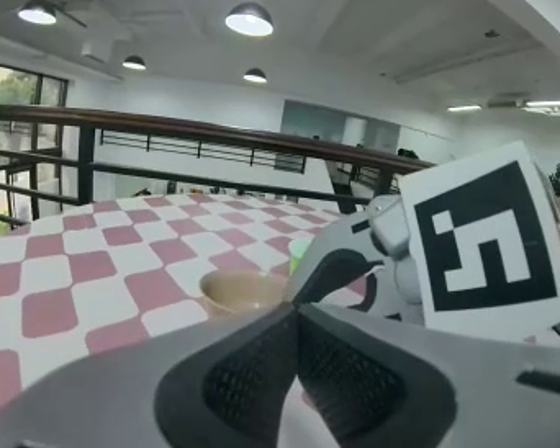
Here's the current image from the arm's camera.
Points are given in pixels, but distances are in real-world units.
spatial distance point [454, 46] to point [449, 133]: 3.5 m
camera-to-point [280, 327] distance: 0.1 m
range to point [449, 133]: 6.3 m
